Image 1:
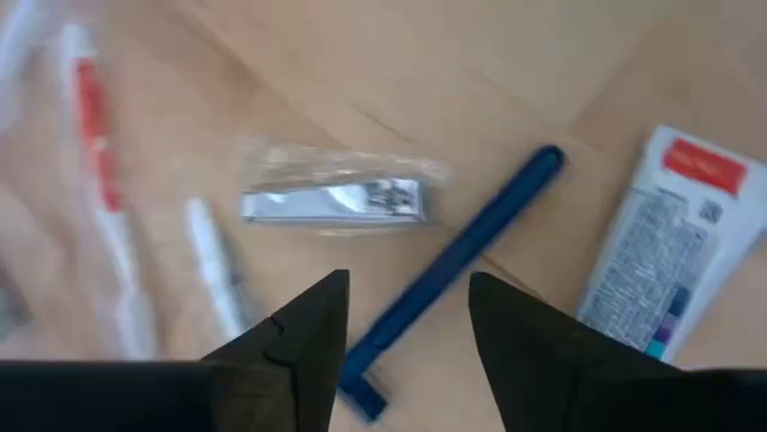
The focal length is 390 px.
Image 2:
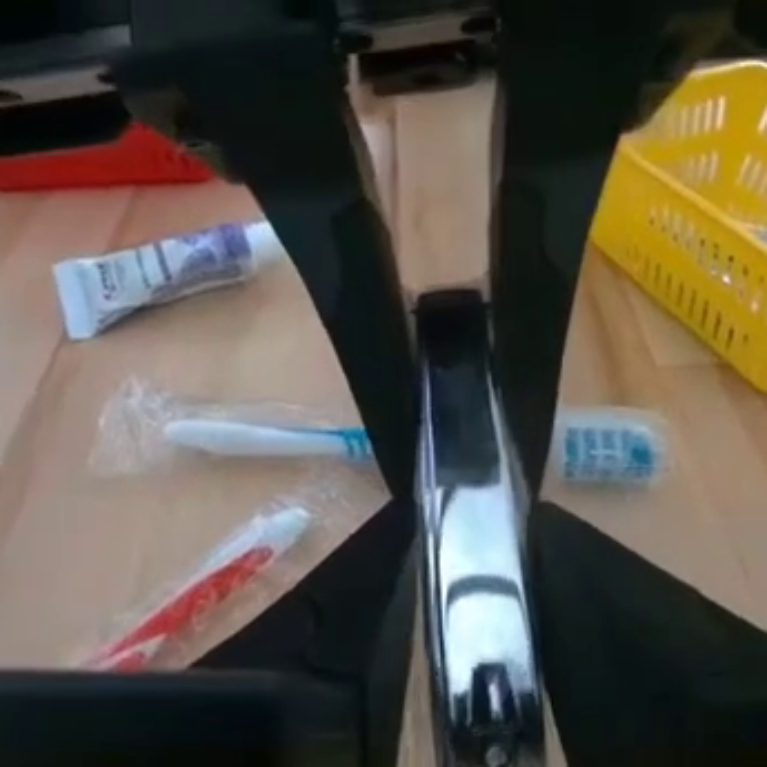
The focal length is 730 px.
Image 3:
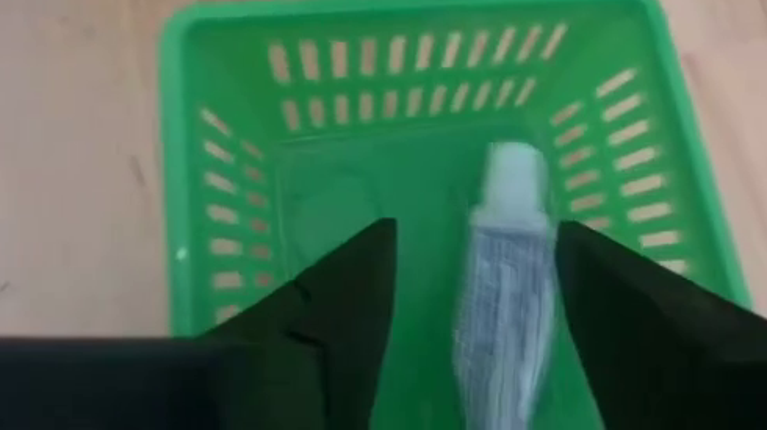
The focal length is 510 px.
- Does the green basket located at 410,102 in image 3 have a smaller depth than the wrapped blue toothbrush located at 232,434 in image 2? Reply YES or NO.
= YES.
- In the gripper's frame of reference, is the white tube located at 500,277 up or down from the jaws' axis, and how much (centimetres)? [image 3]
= down 2.0
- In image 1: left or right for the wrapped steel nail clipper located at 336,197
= left
